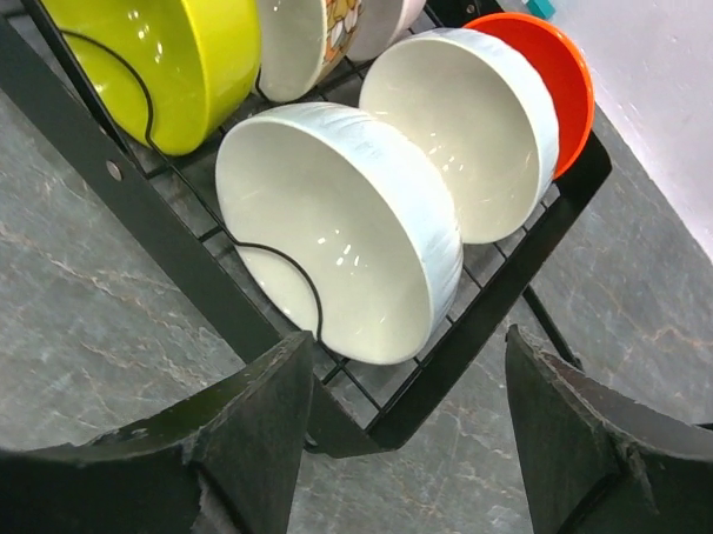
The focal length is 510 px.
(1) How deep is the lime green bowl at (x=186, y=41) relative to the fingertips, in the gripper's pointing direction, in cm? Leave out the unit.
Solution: 10.3
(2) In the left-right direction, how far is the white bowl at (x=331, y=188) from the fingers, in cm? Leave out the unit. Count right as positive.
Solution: -3.6
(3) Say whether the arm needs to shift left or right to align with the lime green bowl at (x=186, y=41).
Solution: left
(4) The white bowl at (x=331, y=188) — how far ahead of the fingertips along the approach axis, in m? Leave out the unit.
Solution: 0.097
